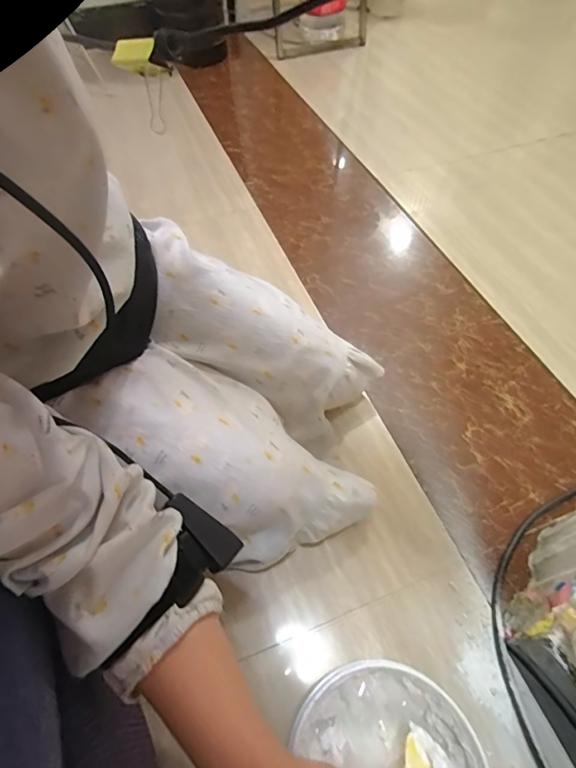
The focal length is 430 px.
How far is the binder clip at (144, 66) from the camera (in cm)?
32.5
